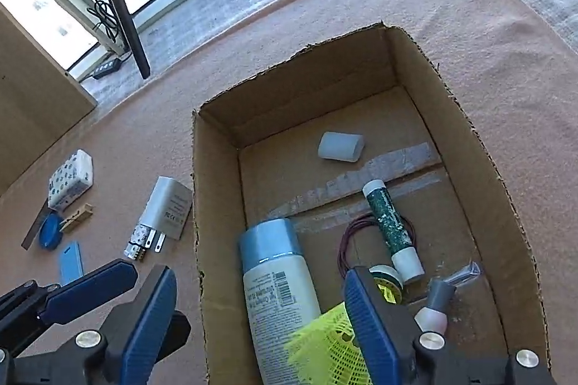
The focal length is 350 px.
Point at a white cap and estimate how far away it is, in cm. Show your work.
Position in the image: (339, 147)
Opposite edges: (318, 145), (362, 149)
Size in the image = sqrt((362 - 318)^2 + (149 - 145)^2) = 44 px
Physical size: about 3.3 cm
Distance = focal length * physical size / size in the image = 350 * 3.3 / 44 = 26.2 cm
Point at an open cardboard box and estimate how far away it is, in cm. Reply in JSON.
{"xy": [213, 242], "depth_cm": 22.2}
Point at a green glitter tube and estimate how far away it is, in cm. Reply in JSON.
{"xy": [391, 225], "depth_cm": 20.2}
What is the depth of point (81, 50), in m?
0.578
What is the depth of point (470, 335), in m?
0.161
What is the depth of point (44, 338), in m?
0.340
